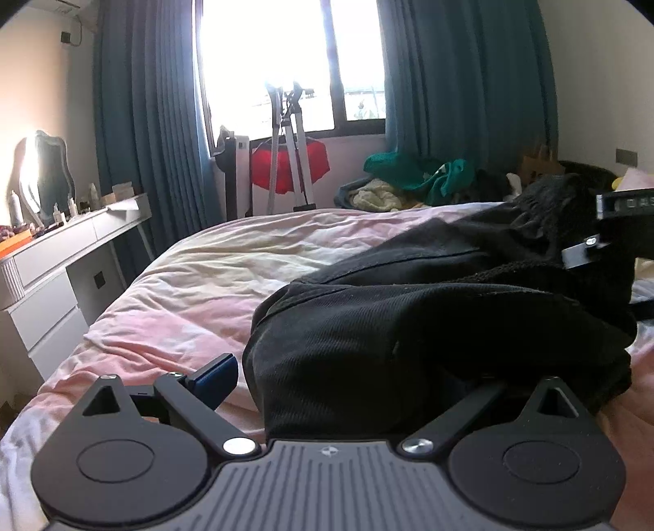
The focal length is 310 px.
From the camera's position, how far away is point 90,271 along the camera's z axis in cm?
151.1

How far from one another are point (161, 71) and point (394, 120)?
1.539 m

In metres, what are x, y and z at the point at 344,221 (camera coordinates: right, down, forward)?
(0.036, -0.138, 0.671)

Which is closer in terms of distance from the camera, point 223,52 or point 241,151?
point 241,151

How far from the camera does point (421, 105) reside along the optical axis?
4.772 feet

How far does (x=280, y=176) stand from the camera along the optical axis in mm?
1348

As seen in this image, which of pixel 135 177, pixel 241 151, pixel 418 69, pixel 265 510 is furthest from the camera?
pixel 135 177

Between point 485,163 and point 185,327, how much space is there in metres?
1.806

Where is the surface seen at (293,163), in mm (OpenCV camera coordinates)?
(-166, -555, 1329)

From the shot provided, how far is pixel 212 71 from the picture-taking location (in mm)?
1594

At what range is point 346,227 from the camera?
63.7 cm

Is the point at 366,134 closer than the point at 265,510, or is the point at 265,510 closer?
the point at 265,510

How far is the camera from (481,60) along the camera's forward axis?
1277 mm

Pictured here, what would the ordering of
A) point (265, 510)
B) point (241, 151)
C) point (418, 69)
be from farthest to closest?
1. point (418, 69)
2. point (241, 151)
3. point (265, 510)

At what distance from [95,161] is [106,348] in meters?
2.014

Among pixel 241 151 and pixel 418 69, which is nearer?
pixel 241 151

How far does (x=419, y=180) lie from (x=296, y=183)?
638 mm

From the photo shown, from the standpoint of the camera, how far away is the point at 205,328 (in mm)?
378

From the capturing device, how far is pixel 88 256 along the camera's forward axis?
4.953ft

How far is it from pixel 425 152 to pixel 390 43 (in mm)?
701

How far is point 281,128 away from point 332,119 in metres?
0.639

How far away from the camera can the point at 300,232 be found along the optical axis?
63.7cm

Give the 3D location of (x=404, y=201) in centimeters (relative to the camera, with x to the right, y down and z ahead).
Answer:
(38.3, -41.4, 146.8)
